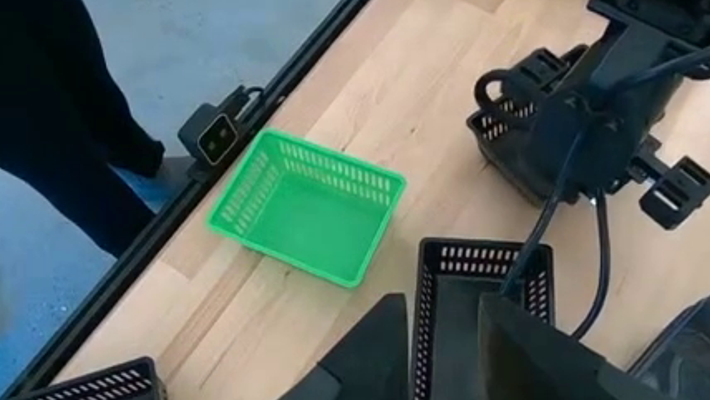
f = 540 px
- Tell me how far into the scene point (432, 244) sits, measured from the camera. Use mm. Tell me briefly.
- 448 millimetres, roughly.
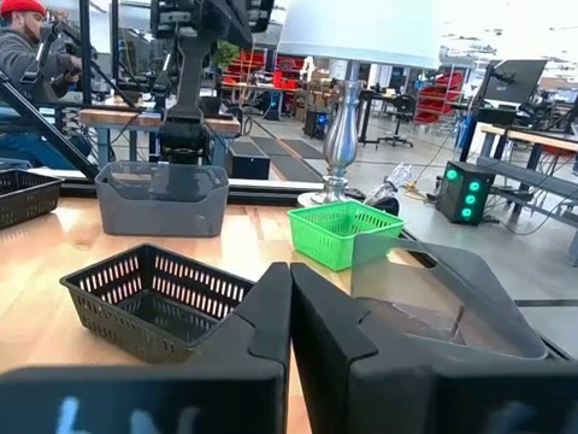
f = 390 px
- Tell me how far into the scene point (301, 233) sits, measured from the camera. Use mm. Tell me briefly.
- 583 millimetres, roughly.
